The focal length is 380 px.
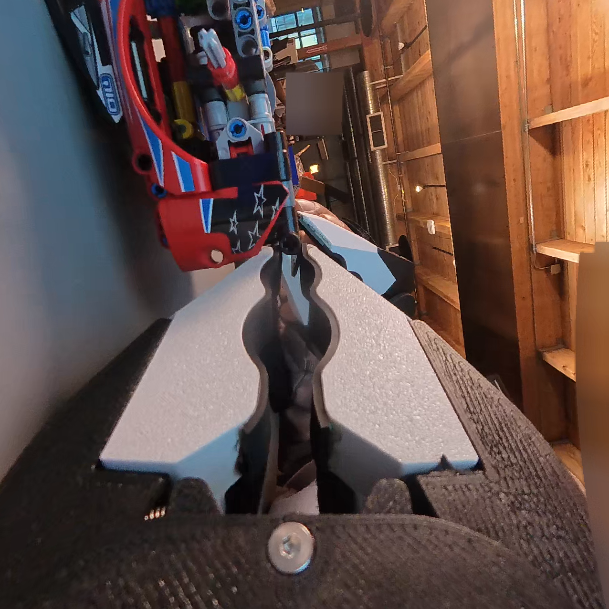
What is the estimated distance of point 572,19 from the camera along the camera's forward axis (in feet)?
10.623

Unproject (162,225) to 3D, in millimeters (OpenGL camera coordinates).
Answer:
(-45, 26, -120)

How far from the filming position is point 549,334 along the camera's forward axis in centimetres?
439.9

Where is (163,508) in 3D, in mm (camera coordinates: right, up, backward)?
(-22, -32, -62)

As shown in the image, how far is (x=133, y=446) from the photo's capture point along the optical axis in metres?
0.067

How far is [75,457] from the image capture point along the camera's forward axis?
0.213 ft

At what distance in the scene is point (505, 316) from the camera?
14.408 feet

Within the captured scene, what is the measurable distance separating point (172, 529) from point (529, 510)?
0.171ft

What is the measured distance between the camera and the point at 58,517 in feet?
0.188

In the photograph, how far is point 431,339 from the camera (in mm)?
92

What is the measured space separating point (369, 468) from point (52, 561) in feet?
0.159

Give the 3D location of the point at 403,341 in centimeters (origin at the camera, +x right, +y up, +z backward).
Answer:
(2.3, -0.8, -9.1)

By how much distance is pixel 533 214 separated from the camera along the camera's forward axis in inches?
157.98

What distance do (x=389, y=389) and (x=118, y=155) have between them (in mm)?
137

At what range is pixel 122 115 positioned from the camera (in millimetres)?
119
